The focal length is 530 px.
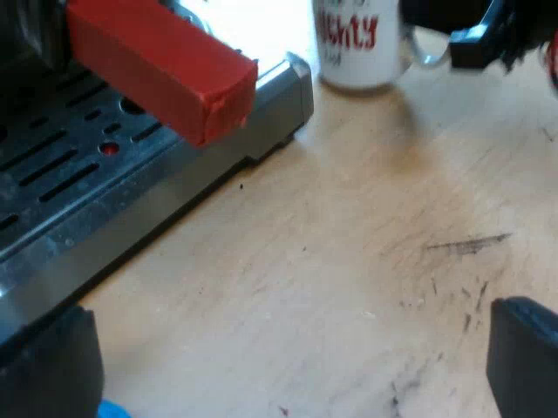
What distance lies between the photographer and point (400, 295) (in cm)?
32.4

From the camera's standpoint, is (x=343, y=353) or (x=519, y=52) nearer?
(x=343, y=353)

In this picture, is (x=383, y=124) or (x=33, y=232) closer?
(x=33, y=232)

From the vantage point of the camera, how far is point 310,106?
1.297ft

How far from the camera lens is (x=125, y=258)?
316 mm

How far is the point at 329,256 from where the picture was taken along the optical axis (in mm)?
336

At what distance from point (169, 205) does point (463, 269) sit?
190 millimetres

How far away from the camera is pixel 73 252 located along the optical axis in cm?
25.9

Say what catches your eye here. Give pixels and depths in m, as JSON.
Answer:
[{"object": "wooden table", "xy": [348, 261], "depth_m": 0.335}, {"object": "white mug", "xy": [358, 44], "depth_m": 0.399}]

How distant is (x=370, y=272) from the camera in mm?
333

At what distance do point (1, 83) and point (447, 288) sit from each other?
0.297 meters

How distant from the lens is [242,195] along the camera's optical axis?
1.182 feet

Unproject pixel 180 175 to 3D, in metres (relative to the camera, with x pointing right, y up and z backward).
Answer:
(-0.061, 0.027, -0.305)

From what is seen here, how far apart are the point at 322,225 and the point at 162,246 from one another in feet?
0.342

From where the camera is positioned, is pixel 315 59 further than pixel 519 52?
Yes

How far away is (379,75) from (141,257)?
237 millimetres

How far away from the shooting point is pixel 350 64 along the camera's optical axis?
0.417m

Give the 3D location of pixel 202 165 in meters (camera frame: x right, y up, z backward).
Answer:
(-0.050, 0.035, -0.318)
